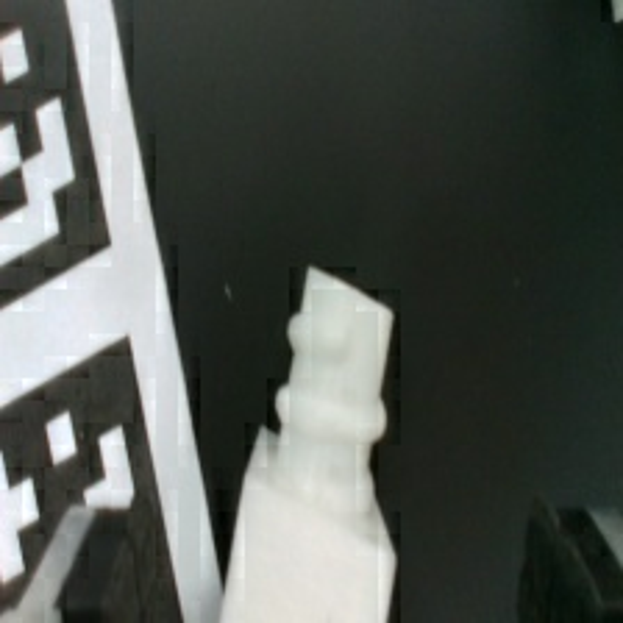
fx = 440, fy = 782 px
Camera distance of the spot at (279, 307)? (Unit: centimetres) 11.3 cm
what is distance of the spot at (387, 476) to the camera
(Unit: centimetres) 11.4 cm
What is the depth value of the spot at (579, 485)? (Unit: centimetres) 11.5 cm
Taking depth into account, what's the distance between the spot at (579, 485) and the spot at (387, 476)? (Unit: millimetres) 50 mm
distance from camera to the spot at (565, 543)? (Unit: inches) 2.9 in
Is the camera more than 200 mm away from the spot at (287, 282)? no
